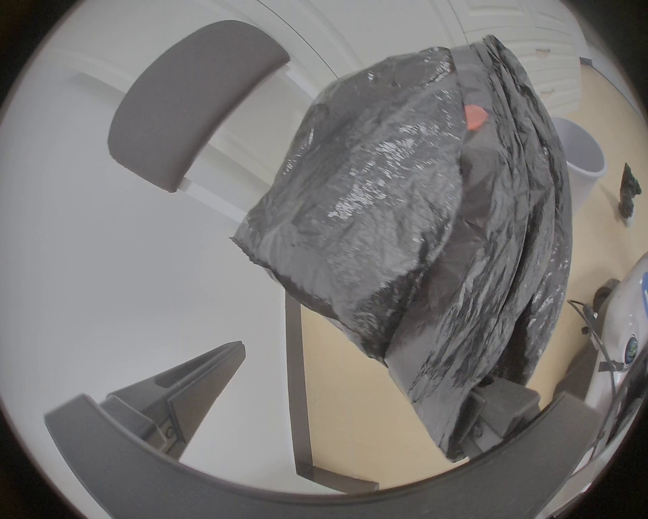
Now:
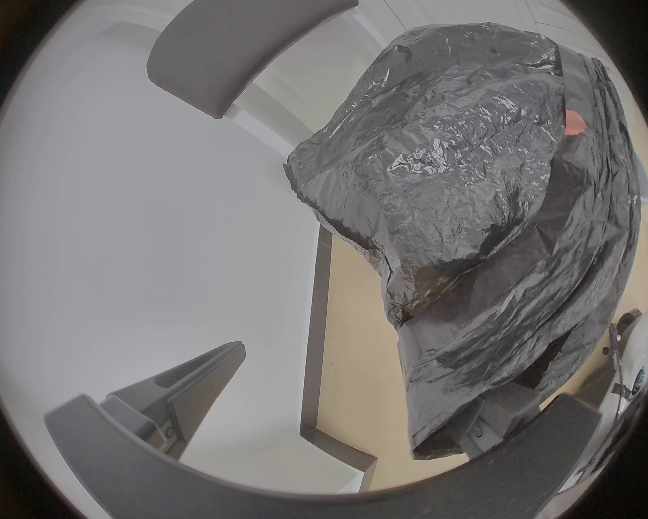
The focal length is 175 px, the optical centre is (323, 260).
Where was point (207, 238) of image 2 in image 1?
[177, 294]
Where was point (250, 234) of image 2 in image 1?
[218, 286]
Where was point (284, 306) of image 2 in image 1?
[258, 352]
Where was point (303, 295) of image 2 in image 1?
[277, 338]
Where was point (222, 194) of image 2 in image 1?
[188, 250]
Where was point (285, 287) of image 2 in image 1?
[257, 332]
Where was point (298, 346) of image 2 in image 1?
[278, 388]
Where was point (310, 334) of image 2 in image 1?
[289, 375]
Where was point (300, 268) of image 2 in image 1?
[270, 312]
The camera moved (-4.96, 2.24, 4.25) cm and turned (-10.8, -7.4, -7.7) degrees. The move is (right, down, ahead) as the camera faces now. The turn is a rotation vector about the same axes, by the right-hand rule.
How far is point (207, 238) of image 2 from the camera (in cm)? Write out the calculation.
In image 1: (177, 294)
Lens distortion: too large to triangulate
Estimated depth ≈ 41.9 cm
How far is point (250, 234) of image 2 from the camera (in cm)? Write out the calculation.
In image 1: (218, 286)
Lens distortion: too large to triangulate
Estimated depth ≈ 52.2 cm
